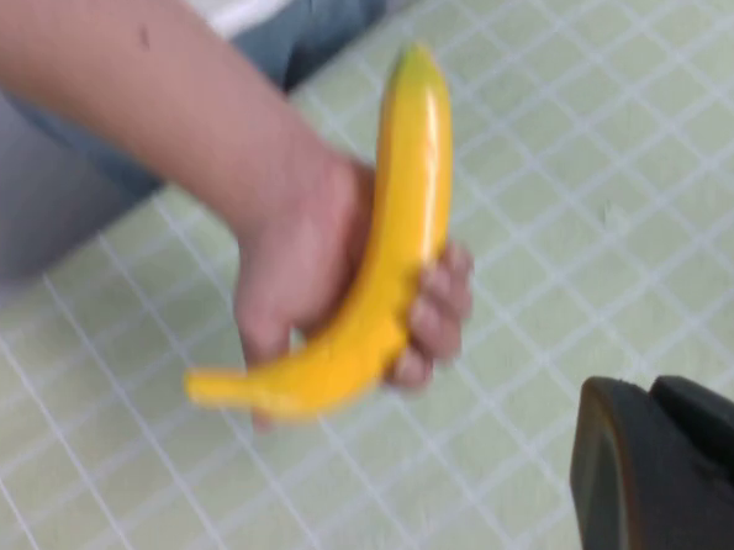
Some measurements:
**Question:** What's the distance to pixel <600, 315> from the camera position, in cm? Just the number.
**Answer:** 52.2

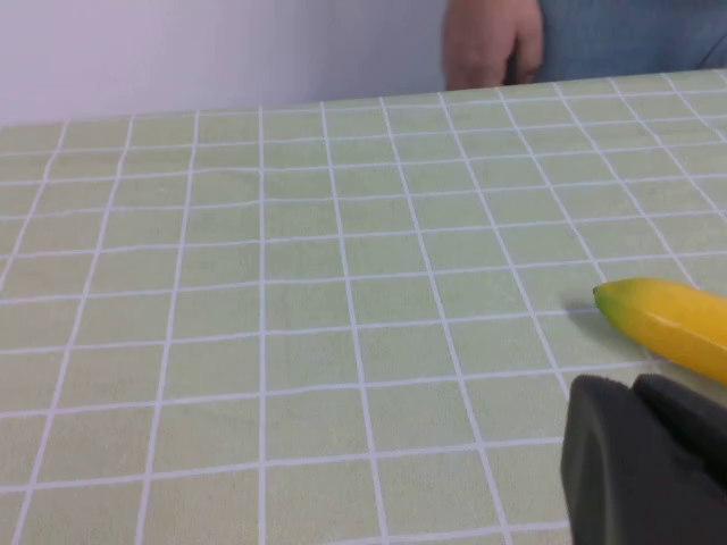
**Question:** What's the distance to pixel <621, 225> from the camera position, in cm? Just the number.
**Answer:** 44.3

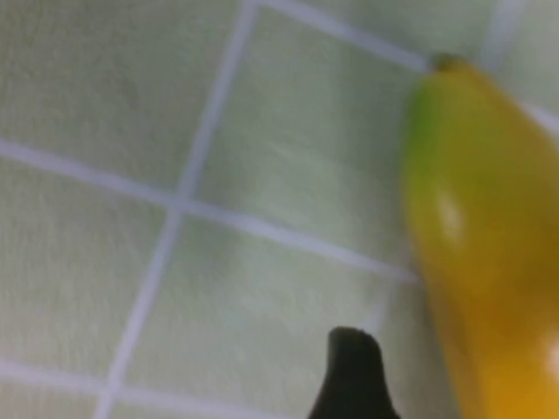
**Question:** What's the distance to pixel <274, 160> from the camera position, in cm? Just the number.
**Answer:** 15.6

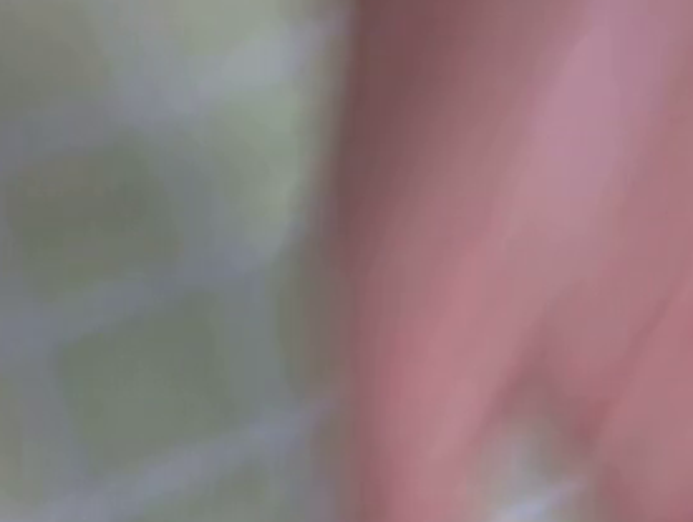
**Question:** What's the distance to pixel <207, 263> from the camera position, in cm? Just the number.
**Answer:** 38.4

